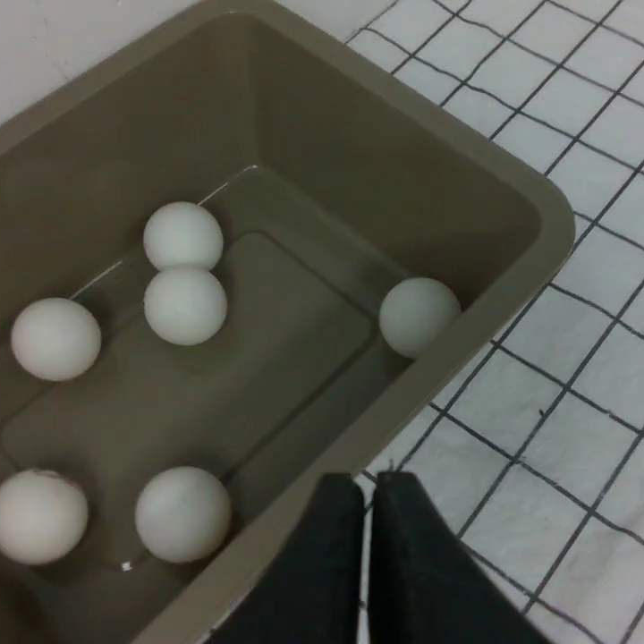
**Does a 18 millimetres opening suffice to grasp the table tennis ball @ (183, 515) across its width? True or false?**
false

